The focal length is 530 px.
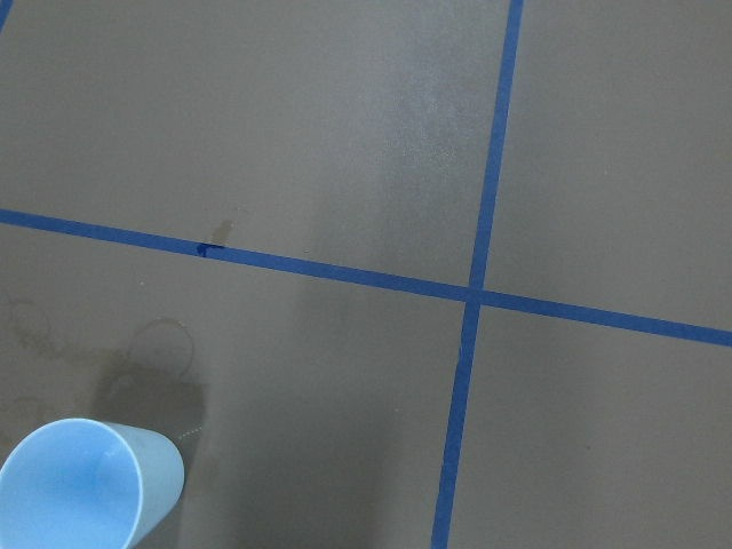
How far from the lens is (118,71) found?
15.63 inches

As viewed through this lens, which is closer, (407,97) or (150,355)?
(150,355)

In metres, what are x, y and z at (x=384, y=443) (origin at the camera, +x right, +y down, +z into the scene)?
(0.012, 0.109, 0.335)

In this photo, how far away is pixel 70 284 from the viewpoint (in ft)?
1.193

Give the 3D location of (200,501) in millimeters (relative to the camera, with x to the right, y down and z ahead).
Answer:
(-104, 144, 332)

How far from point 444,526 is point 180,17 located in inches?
16.10

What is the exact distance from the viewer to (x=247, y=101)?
0.388 meters

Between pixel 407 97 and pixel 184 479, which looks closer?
pixel 184 479

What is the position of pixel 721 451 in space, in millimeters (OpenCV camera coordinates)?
(221, 112, 327)

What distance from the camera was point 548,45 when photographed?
39.1 centimetres

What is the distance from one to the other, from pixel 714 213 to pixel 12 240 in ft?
1.604

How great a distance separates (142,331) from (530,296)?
26.1 cm

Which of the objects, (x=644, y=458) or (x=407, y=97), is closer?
(x=644, y=458)

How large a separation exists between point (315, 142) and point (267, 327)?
137 millimetres

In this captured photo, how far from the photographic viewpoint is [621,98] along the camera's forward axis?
1.246 feet

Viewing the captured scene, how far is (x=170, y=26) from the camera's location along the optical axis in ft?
1.325

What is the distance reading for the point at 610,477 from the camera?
0.326 metres

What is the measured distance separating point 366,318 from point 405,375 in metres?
0.045

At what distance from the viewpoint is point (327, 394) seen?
34.3 centimetres

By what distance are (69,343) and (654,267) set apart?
0.397m

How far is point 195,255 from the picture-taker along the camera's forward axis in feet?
1.198
